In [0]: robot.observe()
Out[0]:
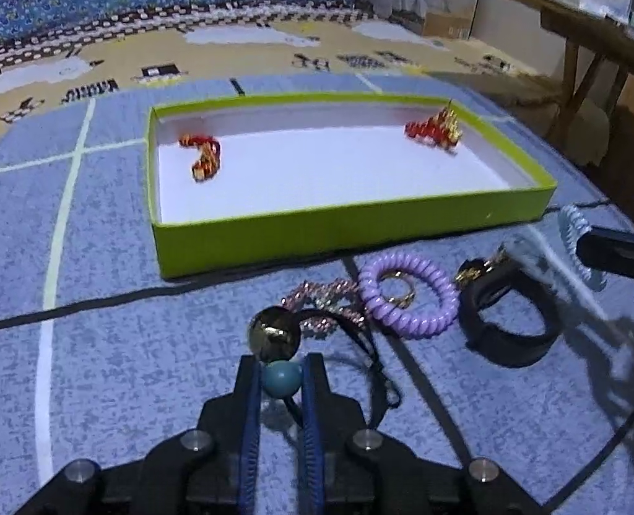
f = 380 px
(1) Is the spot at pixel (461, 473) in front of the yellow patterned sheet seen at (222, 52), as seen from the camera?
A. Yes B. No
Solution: A
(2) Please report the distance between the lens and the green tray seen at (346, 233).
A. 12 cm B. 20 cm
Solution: B
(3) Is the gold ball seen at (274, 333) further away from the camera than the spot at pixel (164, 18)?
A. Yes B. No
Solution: B
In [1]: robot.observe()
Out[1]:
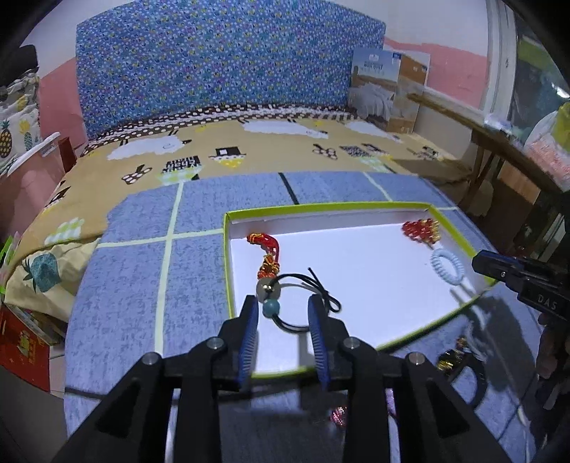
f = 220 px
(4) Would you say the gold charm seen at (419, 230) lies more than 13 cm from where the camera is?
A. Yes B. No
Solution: A
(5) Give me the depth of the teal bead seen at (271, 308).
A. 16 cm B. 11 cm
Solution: A
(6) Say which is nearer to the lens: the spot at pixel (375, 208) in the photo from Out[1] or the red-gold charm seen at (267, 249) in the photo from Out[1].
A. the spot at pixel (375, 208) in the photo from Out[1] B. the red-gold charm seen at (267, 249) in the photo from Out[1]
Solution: B
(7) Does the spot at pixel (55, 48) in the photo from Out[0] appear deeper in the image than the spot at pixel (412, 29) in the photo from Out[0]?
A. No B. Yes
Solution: A
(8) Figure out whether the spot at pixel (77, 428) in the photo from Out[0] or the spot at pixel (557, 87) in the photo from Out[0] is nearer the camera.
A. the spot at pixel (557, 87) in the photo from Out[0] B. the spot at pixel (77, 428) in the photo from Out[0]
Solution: B
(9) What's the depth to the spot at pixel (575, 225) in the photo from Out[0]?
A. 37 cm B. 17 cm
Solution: B
